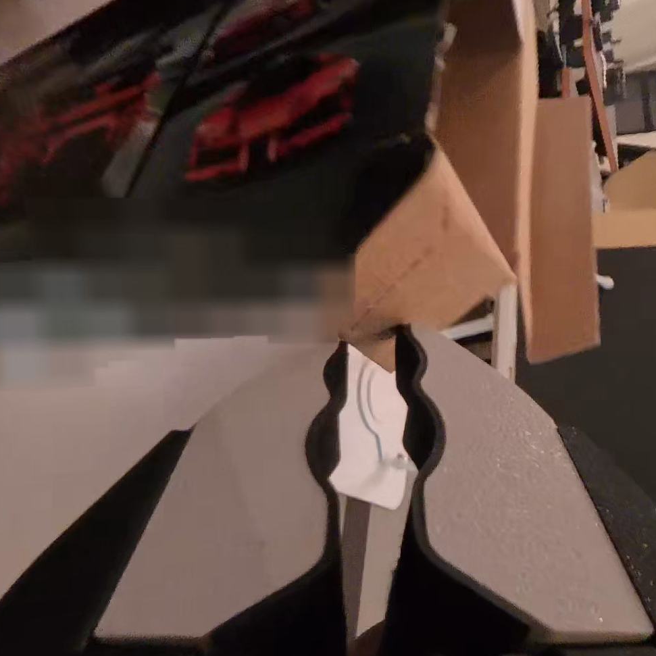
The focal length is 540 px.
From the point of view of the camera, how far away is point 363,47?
0.130 metres

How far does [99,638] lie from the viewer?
0.063m

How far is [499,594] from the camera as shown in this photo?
6.3cm

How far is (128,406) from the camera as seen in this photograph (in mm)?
349

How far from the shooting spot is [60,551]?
0.247ft

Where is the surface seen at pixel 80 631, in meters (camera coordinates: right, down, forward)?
(-0.029, 0.036, 0.064)

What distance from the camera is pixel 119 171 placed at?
173 mm

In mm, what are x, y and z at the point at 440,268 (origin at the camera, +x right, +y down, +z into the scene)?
(26, -12, 121)

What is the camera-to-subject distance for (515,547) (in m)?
0.068

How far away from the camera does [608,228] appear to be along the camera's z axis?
0.507 metres

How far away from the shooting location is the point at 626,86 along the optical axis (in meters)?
3.041
